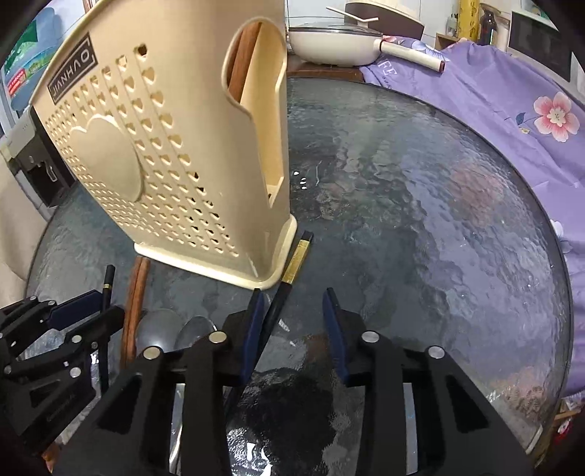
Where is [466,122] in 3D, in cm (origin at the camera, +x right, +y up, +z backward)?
(40.7, 26.5, -35.6)

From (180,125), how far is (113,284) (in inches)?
6.70

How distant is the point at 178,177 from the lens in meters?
0.070

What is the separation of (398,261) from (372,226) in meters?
0.034

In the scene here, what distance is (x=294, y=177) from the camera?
202 mm

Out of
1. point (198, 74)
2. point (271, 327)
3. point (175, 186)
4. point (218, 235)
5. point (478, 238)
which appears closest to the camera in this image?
point (198, 74)

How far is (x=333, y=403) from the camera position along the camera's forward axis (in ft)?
0.312

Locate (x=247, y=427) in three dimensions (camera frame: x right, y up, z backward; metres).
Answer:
(-0.024, -0.104, -0.088)

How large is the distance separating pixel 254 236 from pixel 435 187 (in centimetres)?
18.5

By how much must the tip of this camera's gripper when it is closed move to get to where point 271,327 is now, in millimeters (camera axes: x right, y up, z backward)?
(-13, -17, 6)

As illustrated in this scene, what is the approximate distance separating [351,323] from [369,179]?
0.478 ft

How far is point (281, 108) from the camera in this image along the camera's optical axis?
0.288 ft

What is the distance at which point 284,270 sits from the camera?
14.3 centimetres

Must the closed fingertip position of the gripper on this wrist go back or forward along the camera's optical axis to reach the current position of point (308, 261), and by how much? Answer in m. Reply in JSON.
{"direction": "forward", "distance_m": 0.020}

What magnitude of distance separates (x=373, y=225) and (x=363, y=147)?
0.368 feet

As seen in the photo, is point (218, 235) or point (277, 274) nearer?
point (218, 235)

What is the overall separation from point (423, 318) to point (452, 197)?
0.129 meters

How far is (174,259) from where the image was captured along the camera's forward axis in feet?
0.476

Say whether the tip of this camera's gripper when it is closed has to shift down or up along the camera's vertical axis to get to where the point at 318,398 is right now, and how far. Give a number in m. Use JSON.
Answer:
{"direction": "down", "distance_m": 0.050}

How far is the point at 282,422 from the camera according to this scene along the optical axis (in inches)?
3.54

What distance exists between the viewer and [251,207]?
86 mm

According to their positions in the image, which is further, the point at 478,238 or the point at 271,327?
the point at 478,238

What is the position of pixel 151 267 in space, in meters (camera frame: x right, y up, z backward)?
(-0.111, -0.024, -0.152)

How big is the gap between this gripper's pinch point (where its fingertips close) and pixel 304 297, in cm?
0.8

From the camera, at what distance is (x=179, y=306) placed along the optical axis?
132mm

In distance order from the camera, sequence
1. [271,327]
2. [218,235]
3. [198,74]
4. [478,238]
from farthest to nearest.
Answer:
[478,238], [271,327], [218,235], [198,74]
